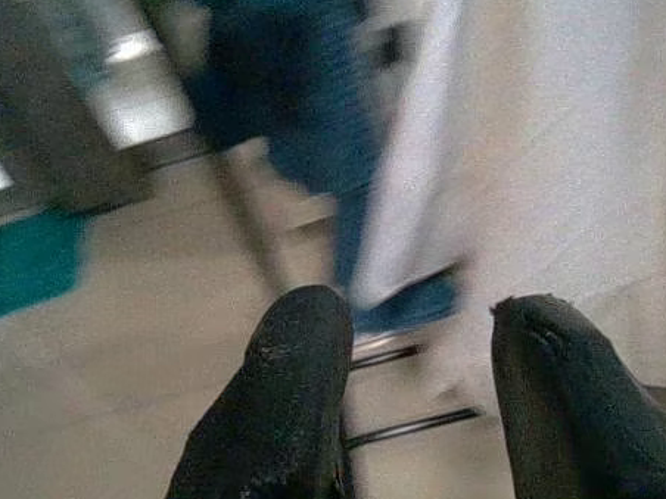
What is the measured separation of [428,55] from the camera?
425mm

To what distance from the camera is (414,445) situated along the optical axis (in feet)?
2.907

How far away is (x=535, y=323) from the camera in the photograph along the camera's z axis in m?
0.078

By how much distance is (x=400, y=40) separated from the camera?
17.50 inches
